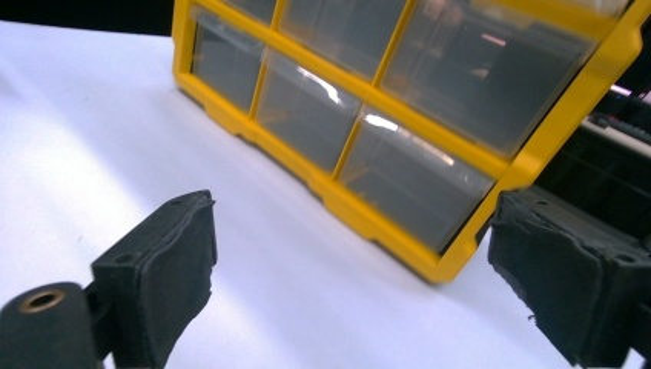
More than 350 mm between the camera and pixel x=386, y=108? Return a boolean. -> False
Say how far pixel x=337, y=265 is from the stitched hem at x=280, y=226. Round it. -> The camera can't see the stitched hem from here.
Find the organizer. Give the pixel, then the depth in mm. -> x=369, y=116, 274 mm
